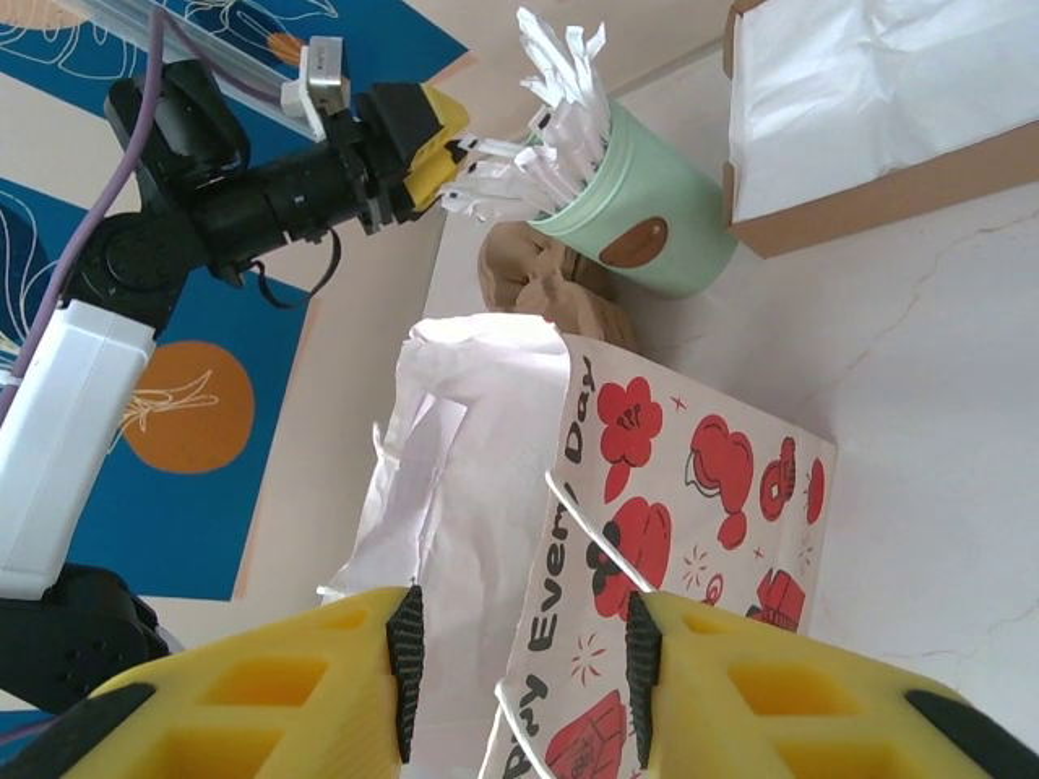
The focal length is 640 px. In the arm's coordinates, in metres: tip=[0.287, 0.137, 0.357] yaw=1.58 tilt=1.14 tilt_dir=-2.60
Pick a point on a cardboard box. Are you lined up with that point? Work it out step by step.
Cardboard box: at (1000, 163)
Where the gripper would land if lowered straight down: right of the image
Offset right in the image ≈ 0.053 m, after correcting for the viewing angle (in raw pixels, the point is left of the landing spot)
Offset up in the image ≈ 0.258 m
Image right, in the arm's axes = (cos(yaw), sin(yaw)) = (cos(1.58), sin(1.58)) = (-0.009, 1.000)
Image up, in the arm's axes = (-sin(yaw), cos(yaw)) = (-1.000, -0.009)
Move = offset right × image right + offset up × image up = 0.053 × (-0.009, 1.000) + 0.258 × (-1.000, -0.009) = (-0.258, 0.051) m
New position = tip + move = (0.287, 0.137) + (-0.258, 0.051) = (0.029, 0.188) m
Distance to move = √((-0.258)² + 0.051²) = 0.263 m
Lined up (within 0.02 m)? 0.263 ≥ 0.02, so no
